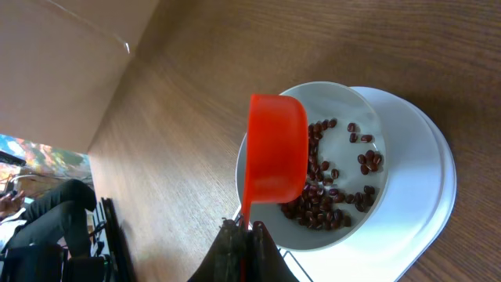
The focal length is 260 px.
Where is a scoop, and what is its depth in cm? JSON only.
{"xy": [277, 131], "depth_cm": 10.9}
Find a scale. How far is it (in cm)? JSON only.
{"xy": [374, 255], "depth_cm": 17.5}
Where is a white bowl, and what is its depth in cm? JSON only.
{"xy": [329, 101], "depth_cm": 19.5}
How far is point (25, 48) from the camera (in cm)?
68.9
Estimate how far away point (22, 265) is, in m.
0.367
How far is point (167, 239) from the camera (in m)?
0.409
